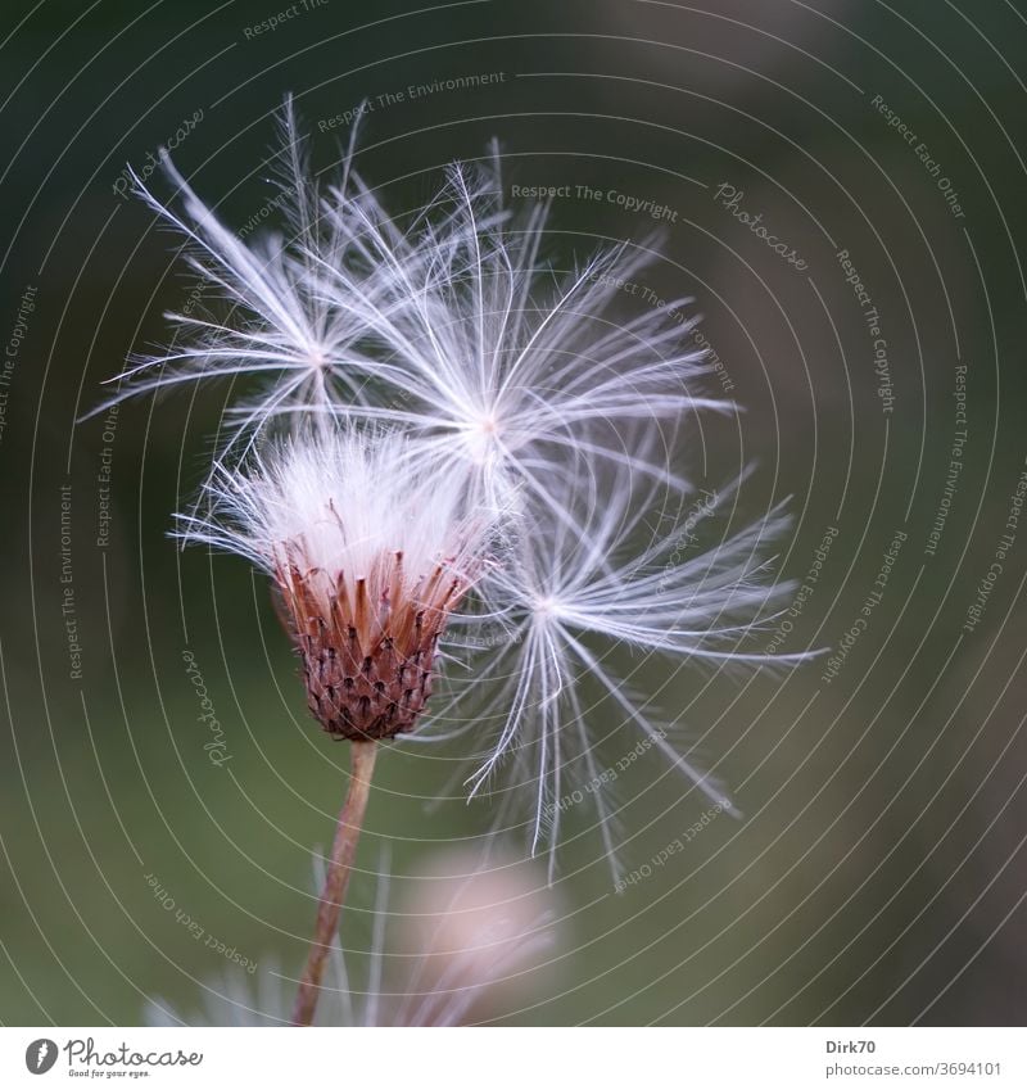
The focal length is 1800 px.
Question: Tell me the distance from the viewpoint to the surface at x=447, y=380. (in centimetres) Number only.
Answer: 13.4

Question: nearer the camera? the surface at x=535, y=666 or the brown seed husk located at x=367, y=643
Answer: brown seed husk located at x=367, y=643

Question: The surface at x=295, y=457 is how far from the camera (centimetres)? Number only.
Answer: 12.1

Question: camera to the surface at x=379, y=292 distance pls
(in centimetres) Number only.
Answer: 13.7

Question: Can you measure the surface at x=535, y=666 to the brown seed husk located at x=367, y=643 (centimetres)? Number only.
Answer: 2.9

